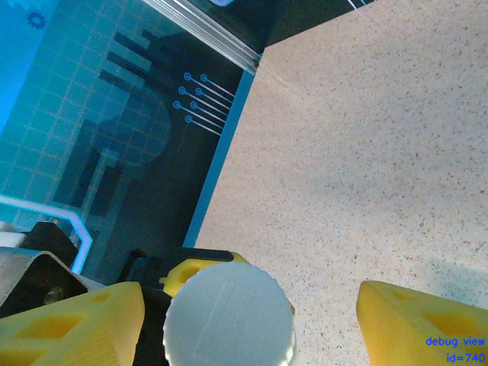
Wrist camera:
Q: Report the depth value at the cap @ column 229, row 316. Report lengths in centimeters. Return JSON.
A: {"answer_cm": 9.2}
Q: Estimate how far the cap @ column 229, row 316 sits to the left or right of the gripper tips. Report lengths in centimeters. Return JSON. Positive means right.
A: {"right_cm": -0.6}
